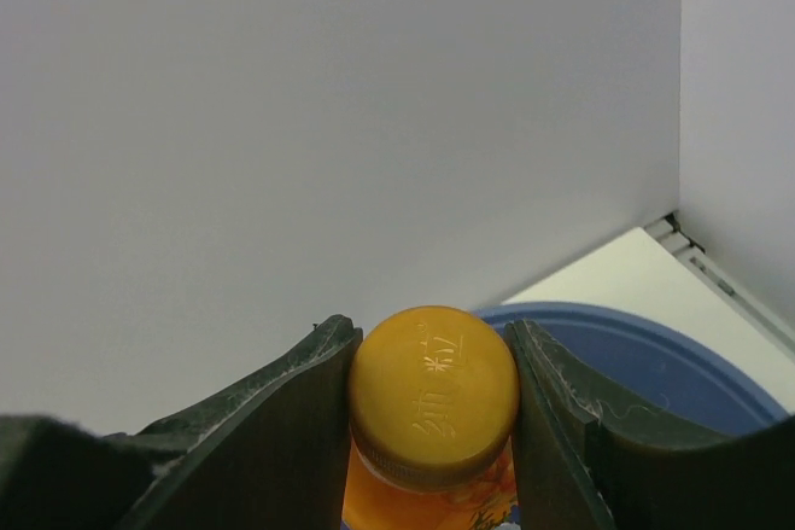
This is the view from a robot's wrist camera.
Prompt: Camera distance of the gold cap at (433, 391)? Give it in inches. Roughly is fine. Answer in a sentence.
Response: From the lens, the gold cap at (433, 391) is about 4 in away.

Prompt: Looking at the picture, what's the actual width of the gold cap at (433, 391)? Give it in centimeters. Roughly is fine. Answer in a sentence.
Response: A gripper closing on the gold cap at (433, 391) needs an opening of about 4 cm.

